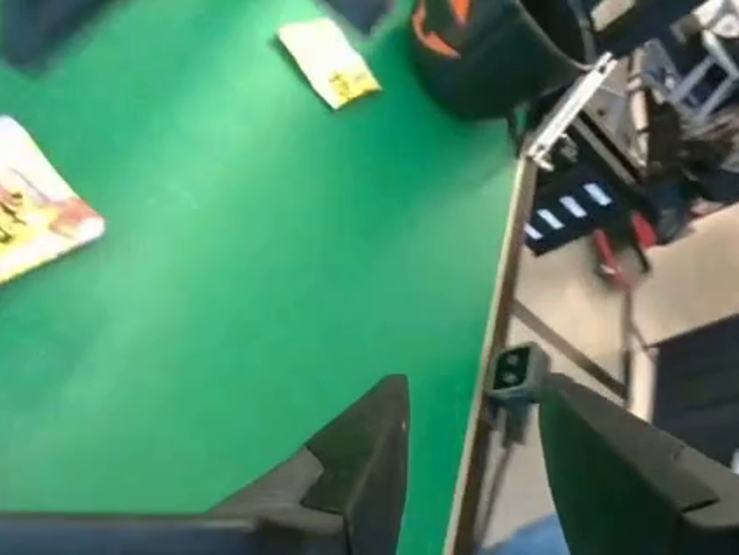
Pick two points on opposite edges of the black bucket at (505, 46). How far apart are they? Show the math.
Actual span ≈ 18.8 cm
Edge pixels: (414, 53), (593, 53)
Apparent span = 593 - 414 = 179 px
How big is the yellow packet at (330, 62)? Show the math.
Actual span ≈ 7.5 cm
Edge pixels: (303, 23), (355, 97)
Apparent span = sqrt((355 - 303)^2 + (97 - 23)^2) = 90 px
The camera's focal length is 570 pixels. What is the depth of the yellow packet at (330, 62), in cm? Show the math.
Distance = focal length * actual span / apparent span = 570 * 7.5 / 90 = 47.5 cm
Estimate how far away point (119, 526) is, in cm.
3.5
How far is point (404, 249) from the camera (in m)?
0.482
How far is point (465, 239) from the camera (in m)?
0.542
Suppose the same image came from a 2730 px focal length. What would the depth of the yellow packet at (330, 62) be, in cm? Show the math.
Distance = focal length * actual span / apparent span = 2730 * 7.5 / 90 = 227.5 cm
